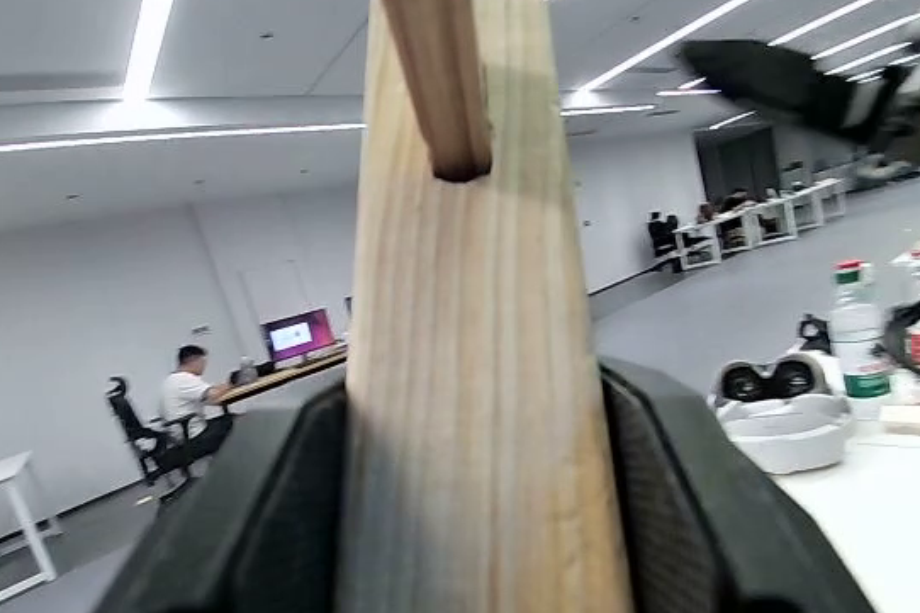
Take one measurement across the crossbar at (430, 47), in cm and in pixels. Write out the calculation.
Real size ≈ 1.1 cm
Endpoints: (397, 55), (475, 37)
Size in the image = √((475 − 397)² + (55 − 37)²) = 80 px
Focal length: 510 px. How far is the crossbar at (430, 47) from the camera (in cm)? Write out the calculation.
Depth = focal length × real size / size in the image = 510 × 1.1 / 80 = 7.0 cm
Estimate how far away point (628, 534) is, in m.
0.07
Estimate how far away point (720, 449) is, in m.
0.06
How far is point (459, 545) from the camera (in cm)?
7.1
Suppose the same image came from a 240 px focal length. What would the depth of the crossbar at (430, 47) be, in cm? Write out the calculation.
Depth = focal length × real size / size in the image = 240 × 1.1 / 80 = 3.3 cm
